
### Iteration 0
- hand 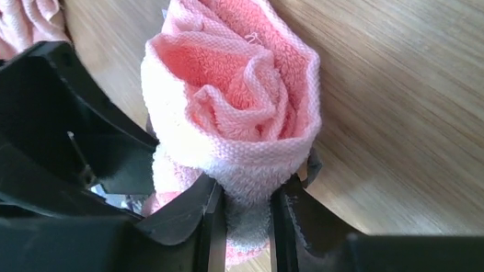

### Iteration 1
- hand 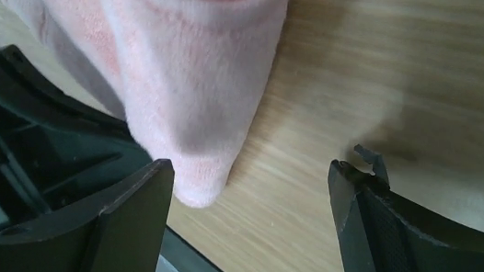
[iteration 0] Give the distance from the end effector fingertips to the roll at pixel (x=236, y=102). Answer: 36 mm
